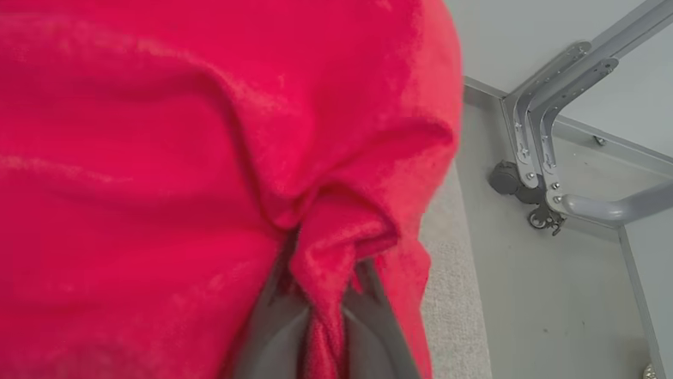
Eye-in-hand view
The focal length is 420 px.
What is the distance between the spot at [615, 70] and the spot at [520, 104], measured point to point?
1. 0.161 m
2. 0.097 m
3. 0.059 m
1
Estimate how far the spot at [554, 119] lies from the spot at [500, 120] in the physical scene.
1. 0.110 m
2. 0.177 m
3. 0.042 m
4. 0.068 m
1
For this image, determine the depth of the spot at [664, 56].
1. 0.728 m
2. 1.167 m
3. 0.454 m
1
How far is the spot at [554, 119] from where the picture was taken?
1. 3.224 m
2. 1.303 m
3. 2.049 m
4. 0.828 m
4
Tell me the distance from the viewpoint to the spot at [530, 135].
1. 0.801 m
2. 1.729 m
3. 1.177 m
1
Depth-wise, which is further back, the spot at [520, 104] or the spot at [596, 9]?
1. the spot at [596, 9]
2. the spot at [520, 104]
2
